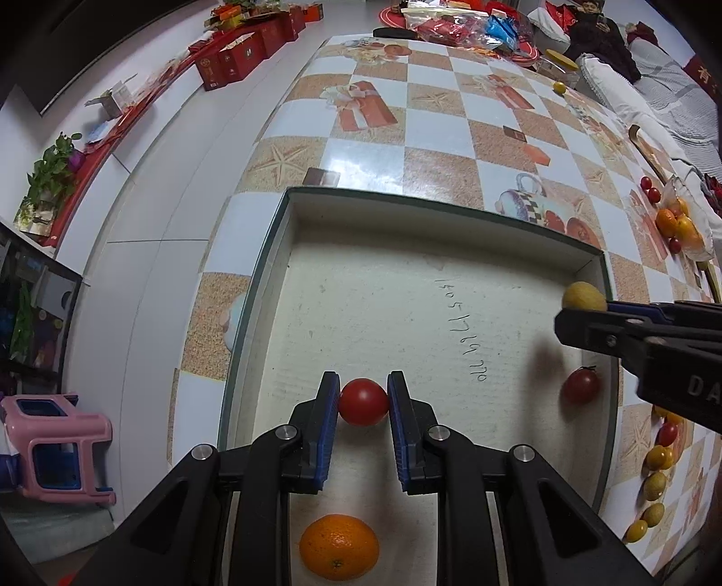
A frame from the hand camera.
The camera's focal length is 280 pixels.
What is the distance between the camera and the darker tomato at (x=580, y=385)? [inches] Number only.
4.9
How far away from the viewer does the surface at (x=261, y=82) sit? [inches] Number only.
46.0
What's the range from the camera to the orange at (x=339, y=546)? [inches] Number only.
3.6
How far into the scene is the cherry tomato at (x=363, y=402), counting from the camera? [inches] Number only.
4.3
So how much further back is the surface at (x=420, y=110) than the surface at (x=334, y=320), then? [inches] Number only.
2.6
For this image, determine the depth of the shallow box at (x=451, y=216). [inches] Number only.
5.8
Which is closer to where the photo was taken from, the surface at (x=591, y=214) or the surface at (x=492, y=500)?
surface at (x=492, y=500)
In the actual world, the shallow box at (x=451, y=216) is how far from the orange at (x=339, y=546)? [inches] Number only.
7.0
